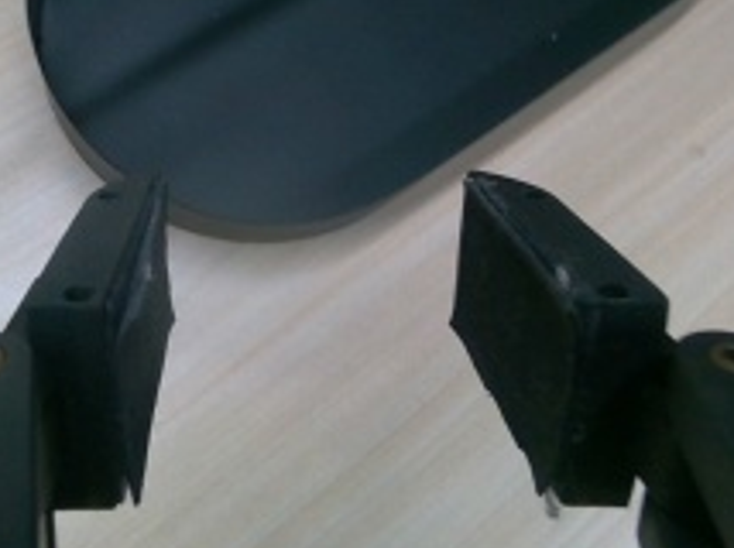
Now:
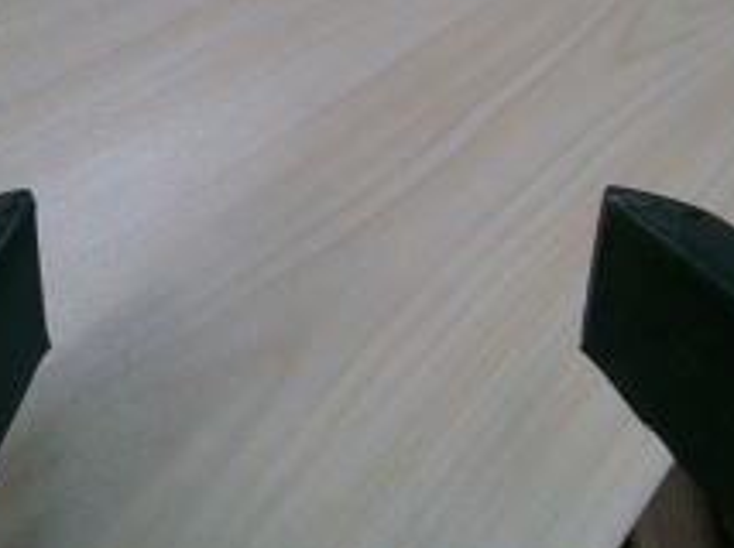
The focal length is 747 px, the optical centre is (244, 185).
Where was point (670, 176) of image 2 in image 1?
out of view
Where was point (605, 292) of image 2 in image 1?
on the gripper
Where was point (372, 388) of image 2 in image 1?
out of view
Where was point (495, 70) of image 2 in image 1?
hidden
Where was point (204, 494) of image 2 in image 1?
out of view
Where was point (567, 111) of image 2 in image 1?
out of view
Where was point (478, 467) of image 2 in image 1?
out of view
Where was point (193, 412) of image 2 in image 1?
out of view
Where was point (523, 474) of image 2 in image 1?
out of view
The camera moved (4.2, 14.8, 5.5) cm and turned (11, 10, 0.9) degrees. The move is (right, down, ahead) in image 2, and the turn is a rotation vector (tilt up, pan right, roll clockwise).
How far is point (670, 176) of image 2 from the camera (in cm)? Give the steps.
Same point in image 1: out of view, so can't triangulate
Estimated depth ≈ 20.0 cm
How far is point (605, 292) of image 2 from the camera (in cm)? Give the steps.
Same point in image 1: it moves with the camera, so can't triangulate
Estimated depth ≈ 9.4 cm
